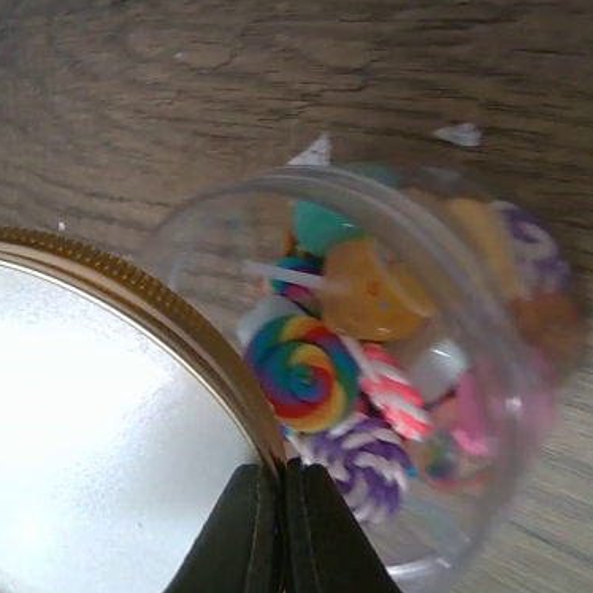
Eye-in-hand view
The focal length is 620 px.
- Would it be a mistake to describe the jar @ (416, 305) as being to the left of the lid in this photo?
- Yes
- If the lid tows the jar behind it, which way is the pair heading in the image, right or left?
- Left
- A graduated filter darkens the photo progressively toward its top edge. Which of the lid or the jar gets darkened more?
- The jar
